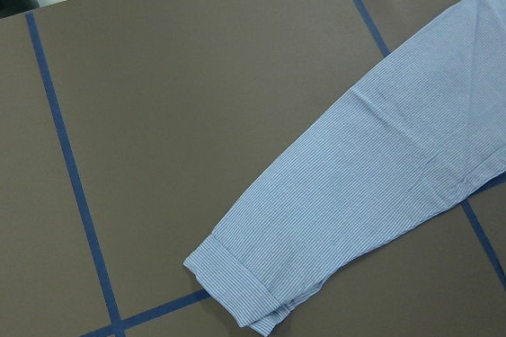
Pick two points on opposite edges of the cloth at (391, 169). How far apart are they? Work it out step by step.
Physical span ≈ 16.9 cm
Edge pixels: (337, 101), (430, 217)
Span in pixels = √((430 − 337)² + (217 − 101)²) = 149 px
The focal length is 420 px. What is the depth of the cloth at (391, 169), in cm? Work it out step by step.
Distance from the camera = focal length × physical span ÷ span in pixels = 420 × 16.9 ÷ 149 = 47.6 cm
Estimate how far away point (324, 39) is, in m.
0.523
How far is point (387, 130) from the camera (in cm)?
49.1
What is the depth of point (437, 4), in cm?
54.2
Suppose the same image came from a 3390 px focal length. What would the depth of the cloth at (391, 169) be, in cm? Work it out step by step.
Distance from the camera = focal length × physical span ÷ span in pixels = 3390 × 16.9 ÷ 149 = 384.5 cm
